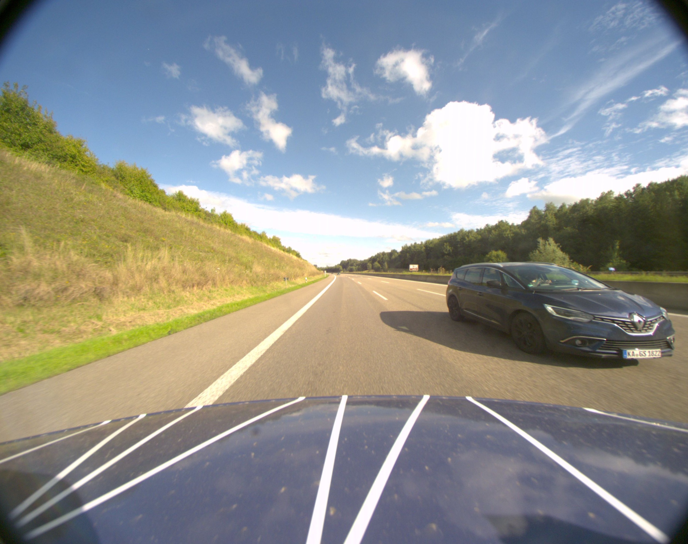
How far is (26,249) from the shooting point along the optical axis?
298 inches

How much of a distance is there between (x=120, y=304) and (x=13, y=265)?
9.06ft

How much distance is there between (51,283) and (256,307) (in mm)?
6730

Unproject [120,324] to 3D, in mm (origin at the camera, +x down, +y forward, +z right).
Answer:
(1674, 8086, -7519)

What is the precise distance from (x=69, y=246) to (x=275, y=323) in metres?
10.0

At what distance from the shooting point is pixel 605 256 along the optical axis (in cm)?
4993

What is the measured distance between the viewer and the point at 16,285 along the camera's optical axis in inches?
261

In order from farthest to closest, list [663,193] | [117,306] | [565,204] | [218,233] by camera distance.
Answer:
[565,204], [663,193], [218,233], [117,306]

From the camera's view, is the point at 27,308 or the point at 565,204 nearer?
the point at 27,308

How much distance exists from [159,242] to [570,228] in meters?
78.1

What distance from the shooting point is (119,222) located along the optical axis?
14915 mm

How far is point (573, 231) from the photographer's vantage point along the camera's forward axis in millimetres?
56263

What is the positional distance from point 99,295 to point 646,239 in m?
76.9

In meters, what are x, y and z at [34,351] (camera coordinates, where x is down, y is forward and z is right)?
(1.79, 5.70, -7.33)

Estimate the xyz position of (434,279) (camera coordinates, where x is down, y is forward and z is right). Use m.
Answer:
(0.58, 28.77, 10.59)

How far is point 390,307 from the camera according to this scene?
10.8 metres

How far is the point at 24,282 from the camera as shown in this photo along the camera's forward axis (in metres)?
6.86

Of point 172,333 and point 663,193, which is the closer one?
point 172,333

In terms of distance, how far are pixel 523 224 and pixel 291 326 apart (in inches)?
3472

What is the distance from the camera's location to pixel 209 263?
2009 cm

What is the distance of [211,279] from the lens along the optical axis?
51.5ft

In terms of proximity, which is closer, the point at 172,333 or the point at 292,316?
the point at 172,333

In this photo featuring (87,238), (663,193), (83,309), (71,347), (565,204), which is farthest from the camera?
(565,204)
